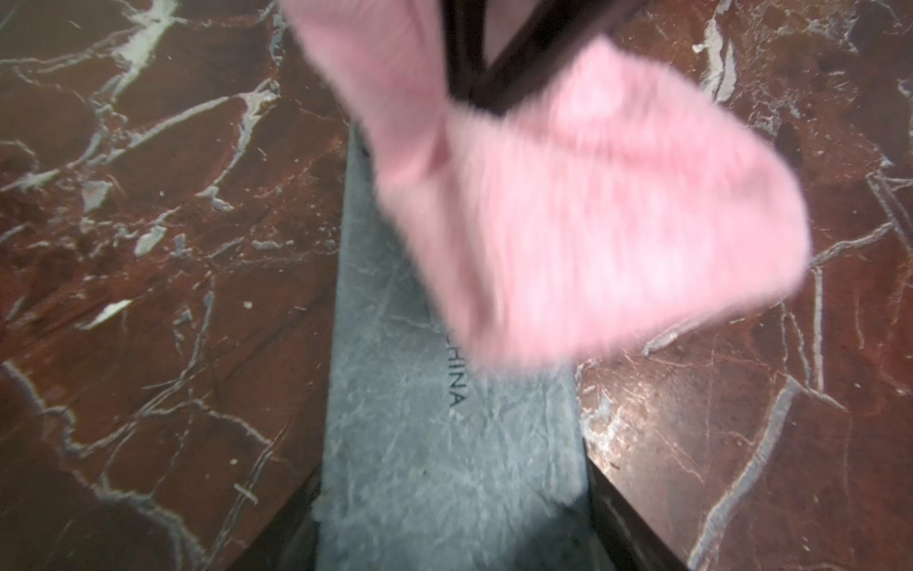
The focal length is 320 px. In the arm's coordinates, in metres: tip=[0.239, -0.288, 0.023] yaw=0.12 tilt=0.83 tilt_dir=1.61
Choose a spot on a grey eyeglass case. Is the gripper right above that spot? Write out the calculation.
Grey eyeglass case: at (445, 445)
Spot straight below the gripper: (456, 464)
Gap right in the image ≈ -0.004 m
Gap up in the image ≈ 0.007 m
Image right, in the arm's axes = (cos(yaw), sin(yaw)) = (cos(0.12), sin(0.12)) = (0.993, 0.120)
Image up, in the arm's axes = (-sin(yaw), cos(yaw)) = (-0.120, 0.993)
Move = gap right × image right + gap up × image up = -0.004 × (0.993, 0.120) + 0.007 × (-0.120, 0.993) = (-0.005, 0.006) m
Target = tip + move = (0.239, -0.288) + (-0.005, 0.006) = (0.234, -0.282) m
Distance to move = √((-0.005)² + 0.006²) = 0.008 m
Lined up (within 0.02 m)? 0.008 < 0.02, so yes
